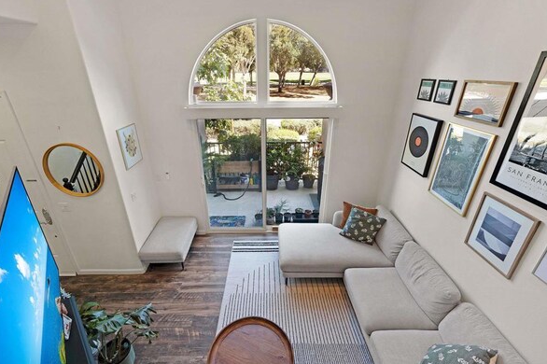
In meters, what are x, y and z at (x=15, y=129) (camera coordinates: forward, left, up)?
(2.43, 2.59, 0.53)

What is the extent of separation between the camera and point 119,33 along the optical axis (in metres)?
2.89

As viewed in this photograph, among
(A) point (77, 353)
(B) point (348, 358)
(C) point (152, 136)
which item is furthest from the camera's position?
(C) point (152, 136)

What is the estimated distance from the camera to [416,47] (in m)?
2.99

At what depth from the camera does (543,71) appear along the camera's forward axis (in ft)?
5.57

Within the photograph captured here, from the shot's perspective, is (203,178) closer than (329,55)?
No

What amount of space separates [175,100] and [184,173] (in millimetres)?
1074

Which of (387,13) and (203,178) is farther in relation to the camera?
(203,178)

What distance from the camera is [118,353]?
2.17m

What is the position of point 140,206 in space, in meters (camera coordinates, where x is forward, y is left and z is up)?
(3.35, 1.80, -0.33)

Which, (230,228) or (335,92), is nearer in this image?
(335,92)

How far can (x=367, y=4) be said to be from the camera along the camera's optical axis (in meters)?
2.96

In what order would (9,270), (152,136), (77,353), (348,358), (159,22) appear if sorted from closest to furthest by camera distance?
(9,270), (77,353), (348,358), (159,22), (152,136)

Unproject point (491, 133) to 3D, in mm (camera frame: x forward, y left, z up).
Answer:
(2086, -1737, 395)

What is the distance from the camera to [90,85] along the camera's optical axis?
2336mm

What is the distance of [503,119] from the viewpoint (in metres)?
1.98

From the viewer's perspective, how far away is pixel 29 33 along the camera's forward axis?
2130mm

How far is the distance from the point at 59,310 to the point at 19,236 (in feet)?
2.43

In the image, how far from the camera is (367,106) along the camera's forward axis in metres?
3.48

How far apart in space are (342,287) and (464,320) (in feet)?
4.18

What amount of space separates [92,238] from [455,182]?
4.06 meters

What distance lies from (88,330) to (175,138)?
7.87 feet

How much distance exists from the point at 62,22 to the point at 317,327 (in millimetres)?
3777
